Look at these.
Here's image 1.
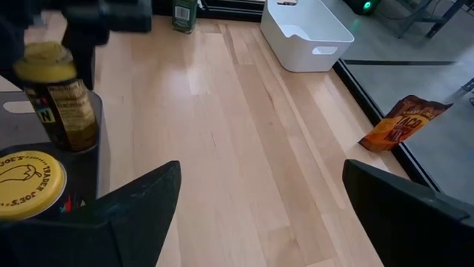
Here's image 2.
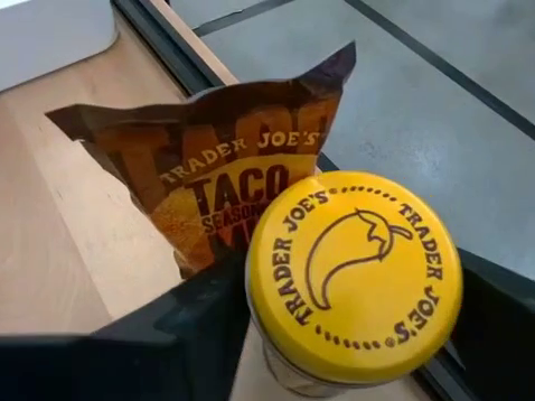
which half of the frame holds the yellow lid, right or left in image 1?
Left

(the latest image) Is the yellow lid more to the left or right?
Right

